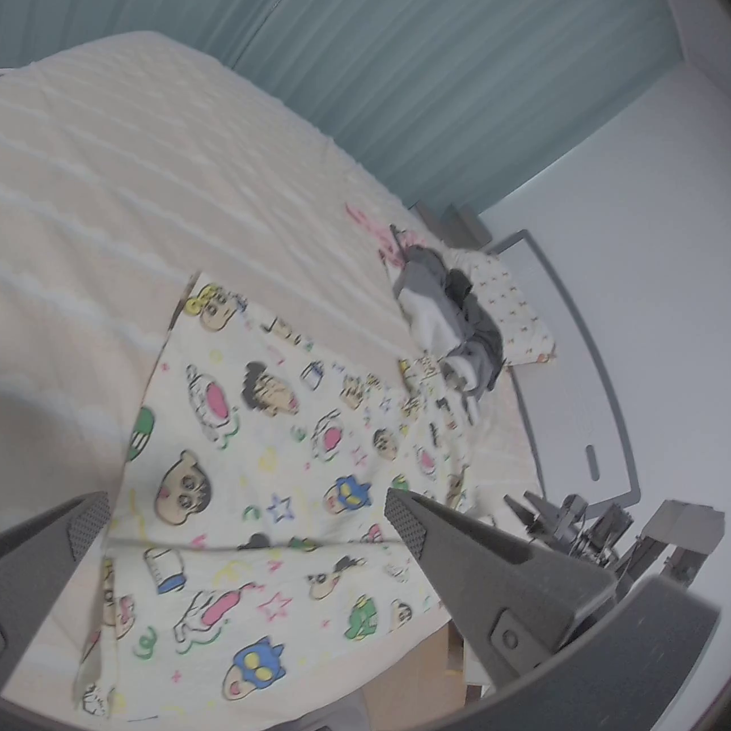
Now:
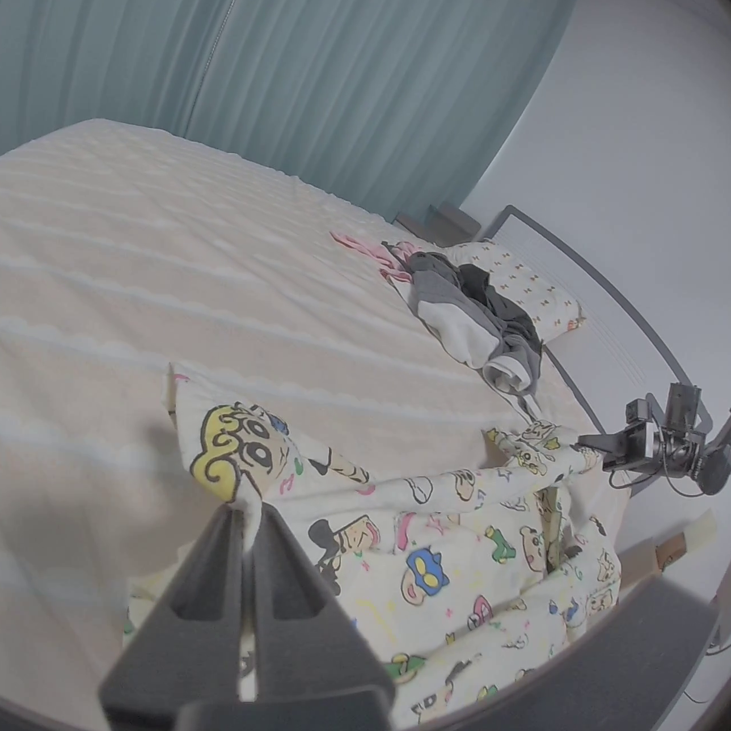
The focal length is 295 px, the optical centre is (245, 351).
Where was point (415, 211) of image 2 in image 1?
[435, 204]
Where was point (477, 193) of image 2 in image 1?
[500, 207]
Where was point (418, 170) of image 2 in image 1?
[451, 167]
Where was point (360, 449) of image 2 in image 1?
[314, 381]
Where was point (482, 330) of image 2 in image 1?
[449, 329]
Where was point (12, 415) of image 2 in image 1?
[70, 292]
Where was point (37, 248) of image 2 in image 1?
[91, 159]
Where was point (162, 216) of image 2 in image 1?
[201, 153]
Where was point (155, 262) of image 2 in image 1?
[190, 194]
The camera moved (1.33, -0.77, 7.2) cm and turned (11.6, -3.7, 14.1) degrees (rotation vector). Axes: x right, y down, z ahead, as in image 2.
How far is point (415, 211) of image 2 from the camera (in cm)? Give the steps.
Match in image 1: (435, 204)
Lens distortion: too large to triangulate
Depth by eye ≈ 156.0 cm
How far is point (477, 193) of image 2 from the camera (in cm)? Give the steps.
Match in image 1: (500, 207)
Lens distortion: too large to triangulate
Depth by eye ≈ 141.2 cm
